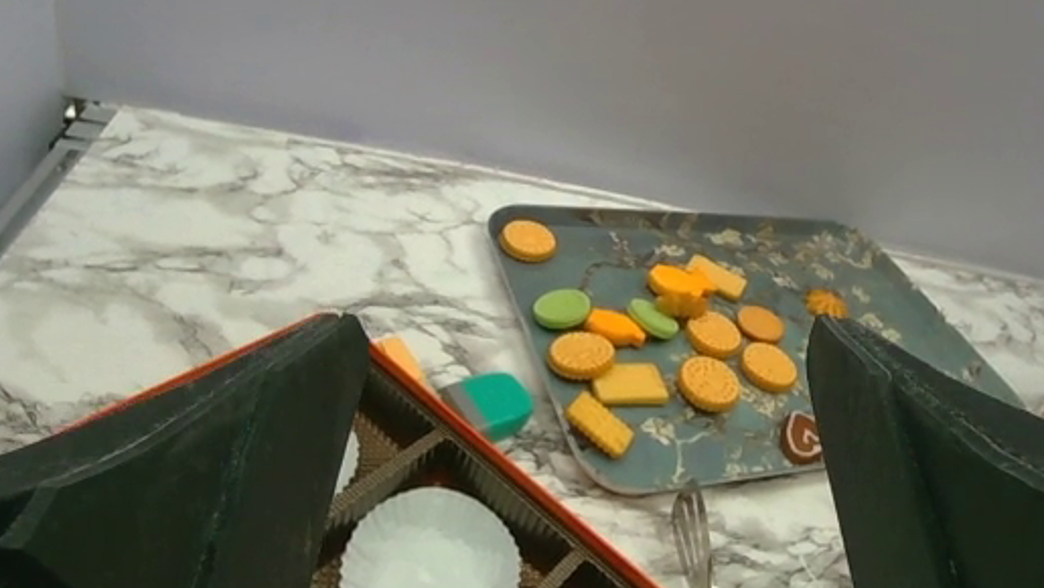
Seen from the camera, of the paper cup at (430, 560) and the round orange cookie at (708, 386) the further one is the round orange cookie.
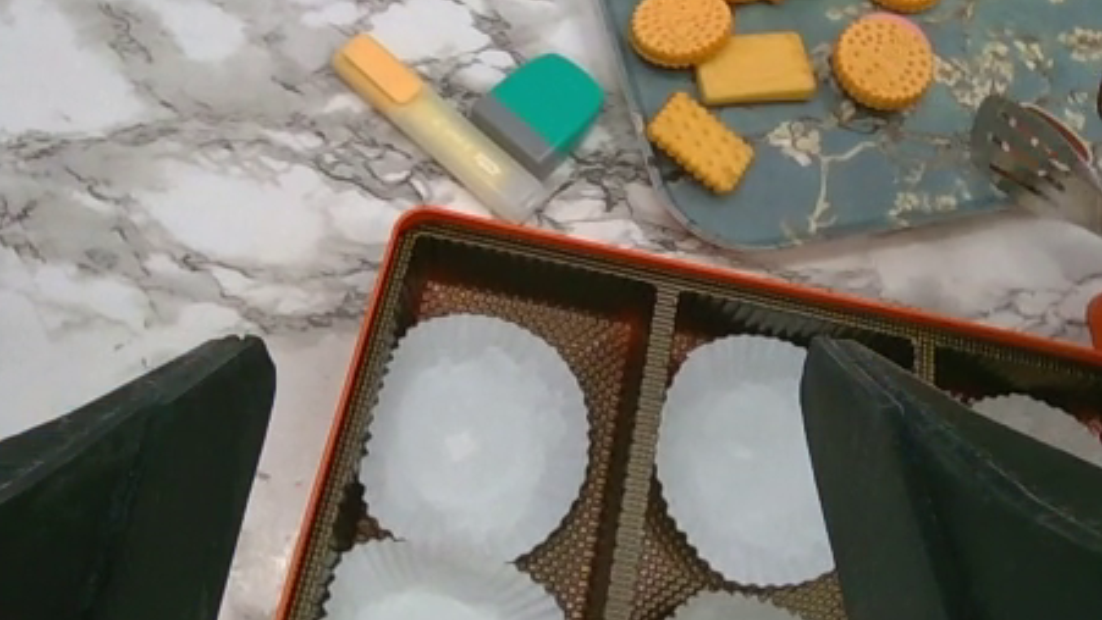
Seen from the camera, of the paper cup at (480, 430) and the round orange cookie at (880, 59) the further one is the round orange cookie.
